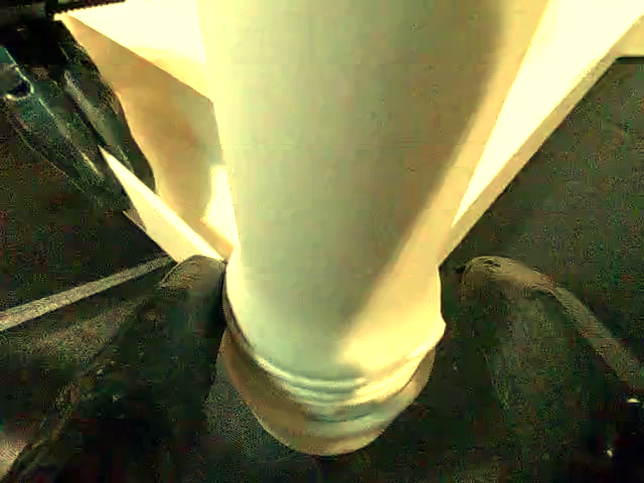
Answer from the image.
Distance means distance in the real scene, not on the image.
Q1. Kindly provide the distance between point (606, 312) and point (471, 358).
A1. 6.6 centimeters or so.

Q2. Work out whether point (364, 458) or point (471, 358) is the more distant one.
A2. It's point (471, 358).

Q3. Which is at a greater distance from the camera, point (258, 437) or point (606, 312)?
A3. The farther one is point (606, 312).

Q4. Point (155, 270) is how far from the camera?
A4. About 15.8 centimeters from the camera.

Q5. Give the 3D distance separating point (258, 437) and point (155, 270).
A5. About 7.6 centimeters.

